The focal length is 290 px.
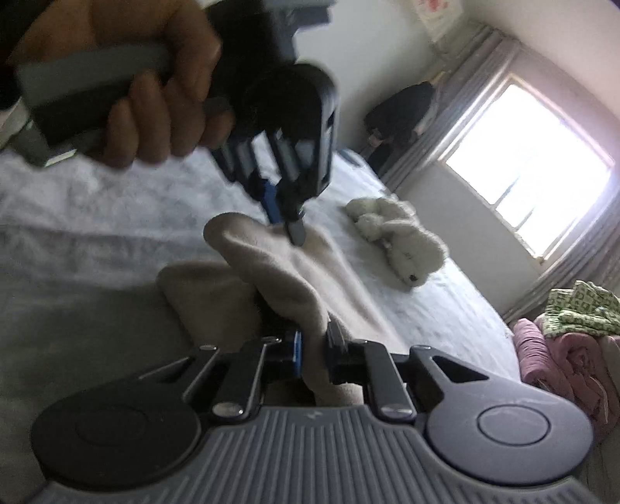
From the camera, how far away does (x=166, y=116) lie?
10.7 centimetres

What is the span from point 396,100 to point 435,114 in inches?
15.85

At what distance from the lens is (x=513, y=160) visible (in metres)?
2.10

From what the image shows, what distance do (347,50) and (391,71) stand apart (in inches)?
22.53

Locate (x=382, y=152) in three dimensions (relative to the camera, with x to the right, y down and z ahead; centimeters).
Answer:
(67.3, -100.5, 256.3)

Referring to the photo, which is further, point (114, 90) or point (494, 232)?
point (494, 232)

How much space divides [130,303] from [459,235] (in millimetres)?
2583

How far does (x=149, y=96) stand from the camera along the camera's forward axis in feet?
0.31

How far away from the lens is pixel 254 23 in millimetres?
107

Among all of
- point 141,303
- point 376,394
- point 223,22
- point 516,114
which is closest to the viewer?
point 376,394

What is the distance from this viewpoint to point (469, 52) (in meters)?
2.02

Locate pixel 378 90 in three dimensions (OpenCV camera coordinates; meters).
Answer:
(0.584, -1.481, 2.197)

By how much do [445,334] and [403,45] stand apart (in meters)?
2.42

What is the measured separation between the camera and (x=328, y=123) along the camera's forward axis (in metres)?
0.15

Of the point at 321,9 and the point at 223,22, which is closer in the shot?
the point at 223,22

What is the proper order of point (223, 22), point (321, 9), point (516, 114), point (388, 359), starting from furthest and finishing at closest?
point (516, 114) → point (321, 9) → point (223, 22) → point (388, 359)

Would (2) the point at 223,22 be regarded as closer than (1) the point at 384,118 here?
Yes

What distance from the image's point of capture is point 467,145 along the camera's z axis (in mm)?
2366

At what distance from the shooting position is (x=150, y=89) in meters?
0.09

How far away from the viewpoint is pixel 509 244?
206.0 cm

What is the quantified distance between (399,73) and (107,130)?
275.2cm

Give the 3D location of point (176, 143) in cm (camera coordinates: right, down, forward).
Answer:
(-6.8, -5.7, 12.6)

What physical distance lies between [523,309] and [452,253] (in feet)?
2.67
